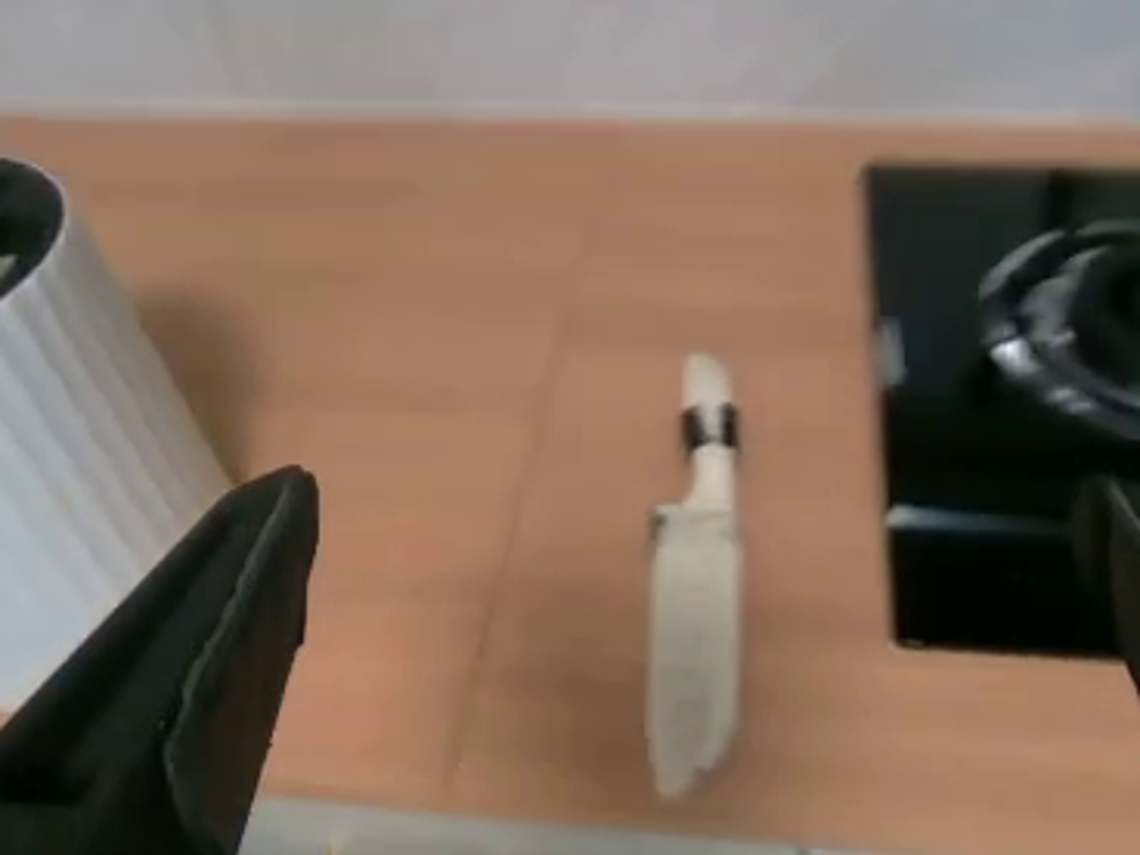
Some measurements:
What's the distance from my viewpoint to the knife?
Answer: Its depth is about 49.1 cm.
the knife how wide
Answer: About 3.9 cm.
